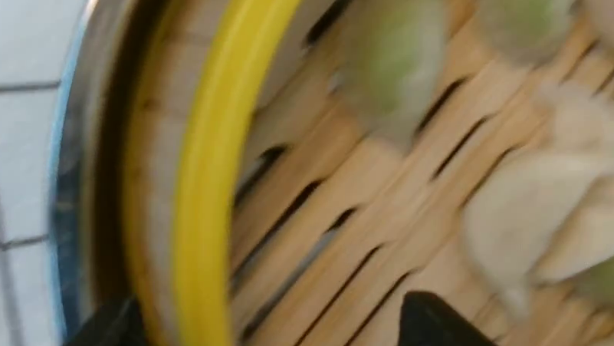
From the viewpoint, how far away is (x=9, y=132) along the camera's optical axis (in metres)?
0.195

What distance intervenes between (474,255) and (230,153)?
9.5 cm

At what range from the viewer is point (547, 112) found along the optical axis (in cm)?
19.5

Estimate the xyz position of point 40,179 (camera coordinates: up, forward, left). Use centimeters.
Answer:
(-0.2, 20.0, 7.9)

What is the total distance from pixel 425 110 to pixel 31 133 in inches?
4.41

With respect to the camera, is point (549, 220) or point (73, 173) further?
point (549, 220)

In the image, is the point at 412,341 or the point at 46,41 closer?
the point at 412,341

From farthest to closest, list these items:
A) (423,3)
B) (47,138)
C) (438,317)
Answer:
(47,138)
(423,3)
(438,317)

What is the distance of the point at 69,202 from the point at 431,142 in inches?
3.85

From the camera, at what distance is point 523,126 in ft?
0.637

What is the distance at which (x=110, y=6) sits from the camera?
128mm

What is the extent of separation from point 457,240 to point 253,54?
0.098 m

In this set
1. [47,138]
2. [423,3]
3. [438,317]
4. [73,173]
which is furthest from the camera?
[47,138]

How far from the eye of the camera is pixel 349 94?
0.580 feet

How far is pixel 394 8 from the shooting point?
6.89 inches

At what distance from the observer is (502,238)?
0.621 feet

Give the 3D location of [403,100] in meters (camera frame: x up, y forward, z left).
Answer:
(0.018, 0.178, -0.024)

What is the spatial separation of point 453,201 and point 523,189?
0.018 metres

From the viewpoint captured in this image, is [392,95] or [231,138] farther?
[392,95]

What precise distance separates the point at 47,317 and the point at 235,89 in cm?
12.4

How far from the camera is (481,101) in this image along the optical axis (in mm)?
190

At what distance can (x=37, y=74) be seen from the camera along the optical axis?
7.69 inches

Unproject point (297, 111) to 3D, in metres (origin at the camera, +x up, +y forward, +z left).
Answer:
(0.015, 0.172, 0.002)
